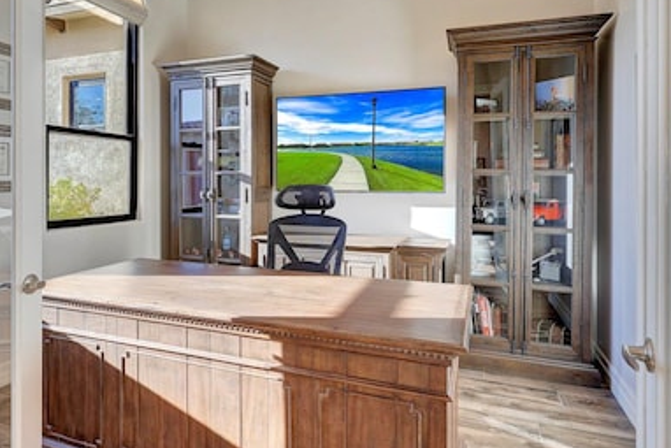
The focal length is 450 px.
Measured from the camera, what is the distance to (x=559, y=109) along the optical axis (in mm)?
2839

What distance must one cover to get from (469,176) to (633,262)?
102cm

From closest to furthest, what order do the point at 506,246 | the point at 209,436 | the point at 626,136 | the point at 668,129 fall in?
the point at 668,129 < the point at 209,436 < the point at 626,136 < the point at 506,246

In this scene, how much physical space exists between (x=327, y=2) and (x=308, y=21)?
0.74 ft

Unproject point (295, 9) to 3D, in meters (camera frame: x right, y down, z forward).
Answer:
(-0.35, -1.87, 3.71)

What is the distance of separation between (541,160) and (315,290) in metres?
1.82

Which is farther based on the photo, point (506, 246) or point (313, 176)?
point (313, 176)

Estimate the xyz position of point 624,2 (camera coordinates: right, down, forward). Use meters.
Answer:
(1.58, -1.23, 2.42)

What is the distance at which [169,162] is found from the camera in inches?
147

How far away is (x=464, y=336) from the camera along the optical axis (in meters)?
1.48

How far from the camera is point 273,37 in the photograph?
380cm

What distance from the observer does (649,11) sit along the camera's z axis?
1.02 meters

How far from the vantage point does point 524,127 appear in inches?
113

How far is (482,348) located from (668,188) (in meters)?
2.31

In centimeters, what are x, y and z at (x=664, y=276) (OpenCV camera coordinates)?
(71, 11, 102)

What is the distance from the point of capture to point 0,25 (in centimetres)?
143

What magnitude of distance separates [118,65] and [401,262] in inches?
103

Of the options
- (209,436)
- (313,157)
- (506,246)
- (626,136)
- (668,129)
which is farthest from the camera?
(313,157)

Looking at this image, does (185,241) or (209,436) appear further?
(185,241)

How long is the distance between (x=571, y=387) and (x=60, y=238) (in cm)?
336

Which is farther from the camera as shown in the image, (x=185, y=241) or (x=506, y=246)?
(x=185, y=241)

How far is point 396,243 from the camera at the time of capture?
3.28 m

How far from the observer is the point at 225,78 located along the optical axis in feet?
11.5
